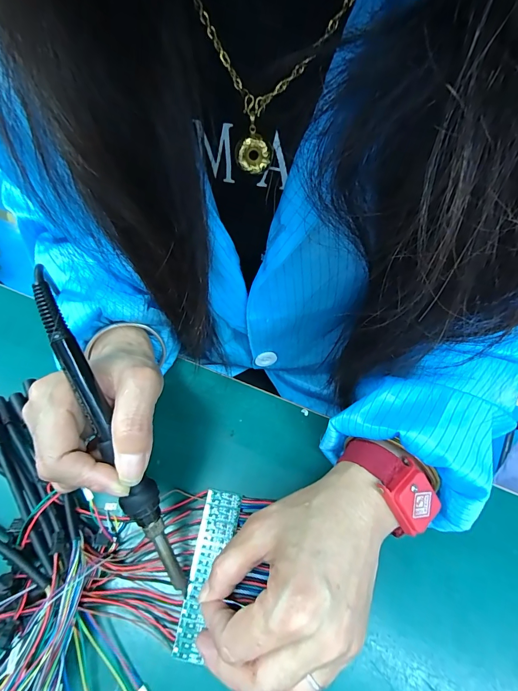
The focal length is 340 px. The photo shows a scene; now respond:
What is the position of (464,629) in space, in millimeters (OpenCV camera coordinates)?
(128, 177, 211)

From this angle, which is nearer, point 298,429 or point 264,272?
point 264,272

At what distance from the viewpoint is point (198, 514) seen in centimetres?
24.6

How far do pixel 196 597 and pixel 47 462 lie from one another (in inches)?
5.21

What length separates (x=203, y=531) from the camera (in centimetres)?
23.8

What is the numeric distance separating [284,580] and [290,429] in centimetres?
11.8

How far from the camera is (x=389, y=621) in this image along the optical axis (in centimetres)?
21.5

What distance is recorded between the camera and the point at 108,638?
21.1 centimetres

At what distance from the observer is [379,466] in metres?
0.212

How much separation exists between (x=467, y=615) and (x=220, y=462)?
188 millimetres

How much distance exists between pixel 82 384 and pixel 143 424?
0.130 ft

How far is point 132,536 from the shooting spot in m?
0.246

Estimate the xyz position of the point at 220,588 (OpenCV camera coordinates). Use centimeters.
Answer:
(-2.3, 14.4, 20.1)

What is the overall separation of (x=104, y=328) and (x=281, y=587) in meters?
0.212

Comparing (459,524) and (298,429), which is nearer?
(459,524)

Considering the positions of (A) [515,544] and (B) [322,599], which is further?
(A) [515,544]

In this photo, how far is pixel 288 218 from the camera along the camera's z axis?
0.164m

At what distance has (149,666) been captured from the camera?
20.8 cm

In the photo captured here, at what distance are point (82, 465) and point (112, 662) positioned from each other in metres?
0.132

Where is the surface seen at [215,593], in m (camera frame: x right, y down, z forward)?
(-0.026, 0.148, 0.202)

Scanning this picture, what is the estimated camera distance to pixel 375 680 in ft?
0.666

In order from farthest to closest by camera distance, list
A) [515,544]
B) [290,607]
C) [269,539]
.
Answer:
1. [515,544]
2. [269,539]
3. [290,607]

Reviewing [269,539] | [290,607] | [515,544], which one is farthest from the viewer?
[515,544]
